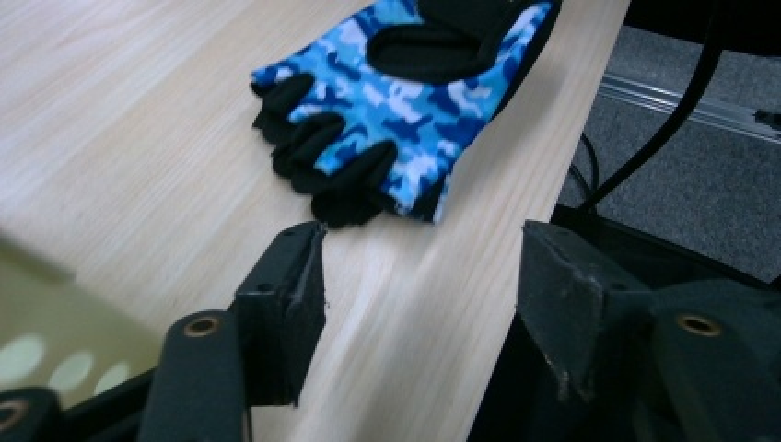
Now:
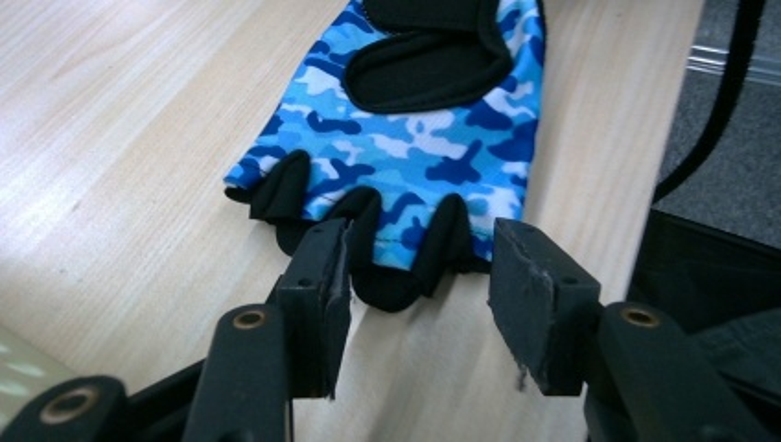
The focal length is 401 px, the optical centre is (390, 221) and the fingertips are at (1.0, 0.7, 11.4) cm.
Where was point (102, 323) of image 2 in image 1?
[98, 252]
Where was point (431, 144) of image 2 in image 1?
[399, 105]
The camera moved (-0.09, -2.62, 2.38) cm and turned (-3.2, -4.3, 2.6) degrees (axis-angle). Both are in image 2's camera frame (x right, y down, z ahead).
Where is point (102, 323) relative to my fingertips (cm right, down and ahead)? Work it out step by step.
Same point in image 1: (98, 252)
Lens distortion: small
Corrected for the turn = (98, 252) rotated by (3.2, 4.3, -2.6) degrees = (144, 240)
Parallax in y = 240 - 323 = -83 px
Pixels from centre = 240 - 221 = 19 px
Depth = (focal length × move down - pixels from centre × move ahead) / parallax = (401 × (-2.62) - 19 × 2.38) / (-83) = (-1050.62 - 45.22) / (-83) = -1095.84 / (-83) = 13.2 cm
Right of the camera = (x - centre x) × depth / focal length = (102 - 390) × 13.2 / 401 = -9.5 cm
Down from the camera = (y - centre y) × depth / focal length = (323 - 221) × 13.2 / 401 = 3.4 cm
Offset = (right, down, depth) - fingertips = (-9.5, 3.4, 13.2) - (1.0, 0.7, 11.4) = (-10.5, 2.7, 1.8) cm
Is that point where the fingertips would close? no
